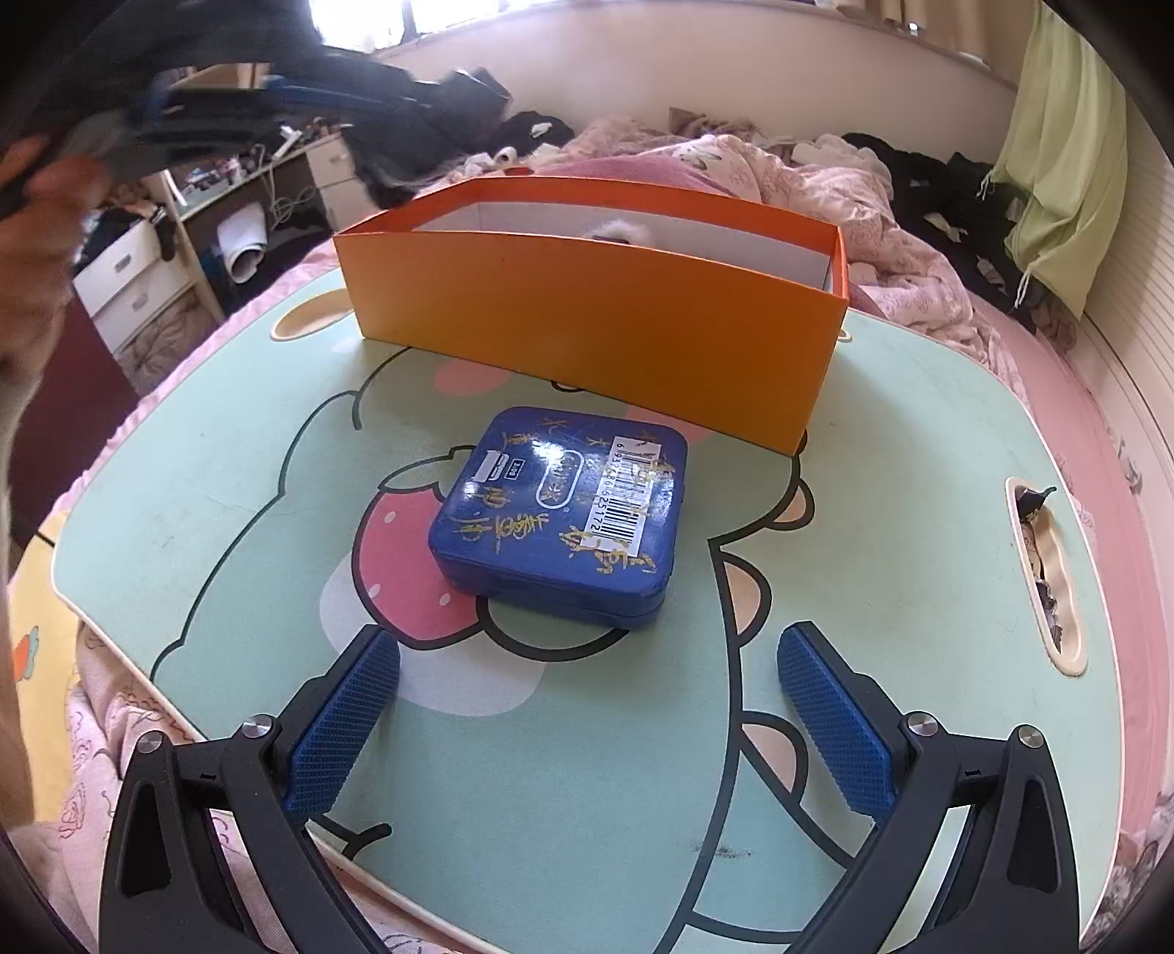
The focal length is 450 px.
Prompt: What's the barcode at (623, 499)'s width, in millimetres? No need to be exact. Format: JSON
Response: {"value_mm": 14}

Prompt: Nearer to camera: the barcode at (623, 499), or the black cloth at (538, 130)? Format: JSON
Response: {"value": "barcode"}

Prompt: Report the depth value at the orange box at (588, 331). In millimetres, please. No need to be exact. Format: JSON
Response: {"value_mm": 161}

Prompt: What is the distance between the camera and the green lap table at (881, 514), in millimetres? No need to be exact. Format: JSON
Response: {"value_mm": 139}

